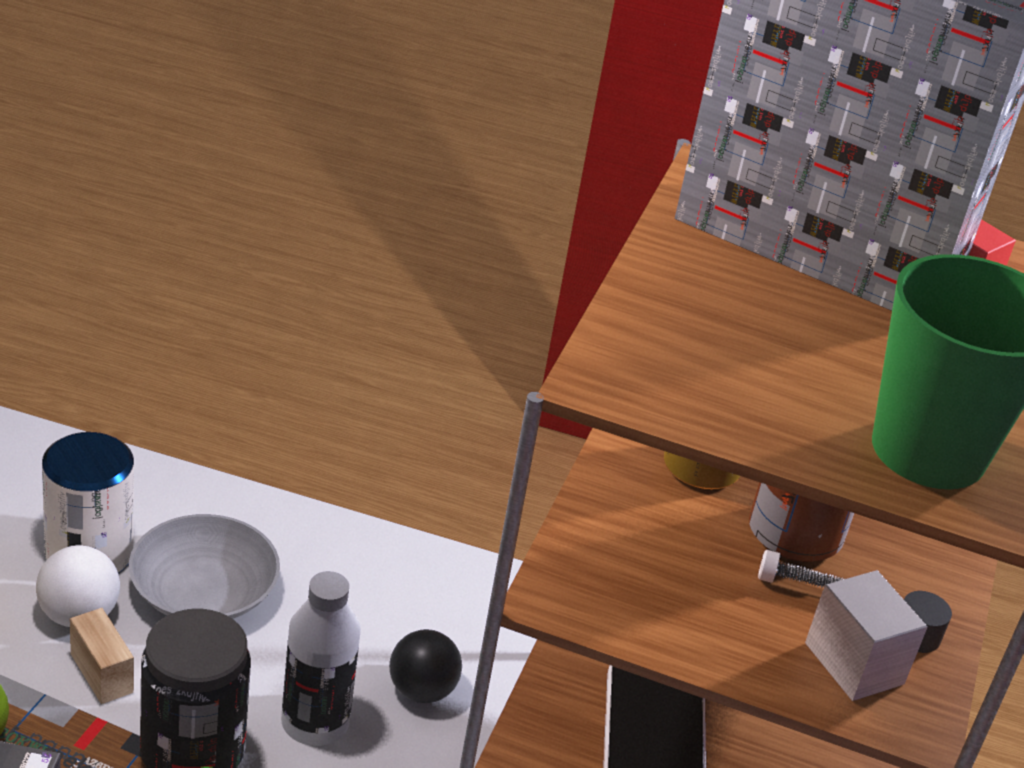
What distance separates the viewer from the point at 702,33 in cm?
229.8

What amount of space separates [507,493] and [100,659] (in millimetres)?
1296

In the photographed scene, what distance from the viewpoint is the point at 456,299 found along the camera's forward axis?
299.3cm

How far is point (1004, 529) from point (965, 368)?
9.7 cm

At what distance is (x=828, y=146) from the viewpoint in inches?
40.08

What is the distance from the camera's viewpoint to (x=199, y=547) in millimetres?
1511

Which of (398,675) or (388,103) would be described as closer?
(398,675)

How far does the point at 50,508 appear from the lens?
1433mm

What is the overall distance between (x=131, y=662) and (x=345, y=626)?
0.603ft

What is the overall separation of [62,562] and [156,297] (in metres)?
1.52

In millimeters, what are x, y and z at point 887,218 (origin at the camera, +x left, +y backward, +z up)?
(-220, -1020, 97)

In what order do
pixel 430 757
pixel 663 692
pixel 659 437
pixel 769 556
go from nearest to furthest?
1. pixel 659 437
2. pixel 769 556
3. pixel 663 692
4. pixel 430 757

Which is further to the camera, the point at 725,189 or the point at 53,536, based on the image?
the point at 53,536

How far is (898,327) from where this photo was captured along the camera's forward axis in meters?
0.88

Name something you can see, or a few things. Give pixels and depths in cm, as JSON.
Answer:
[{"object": "can", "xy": [89, 495], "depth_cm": 141.2}, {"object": "jar", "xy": [194, 691], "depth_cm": 125.3}]

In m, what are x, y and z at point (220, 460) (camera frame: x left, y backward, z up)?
(0.432, -2.579, -0.113)

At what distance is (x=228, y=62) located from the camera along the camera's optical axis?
354.9 cm

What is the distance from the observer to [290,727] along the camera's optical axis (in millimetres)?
1366
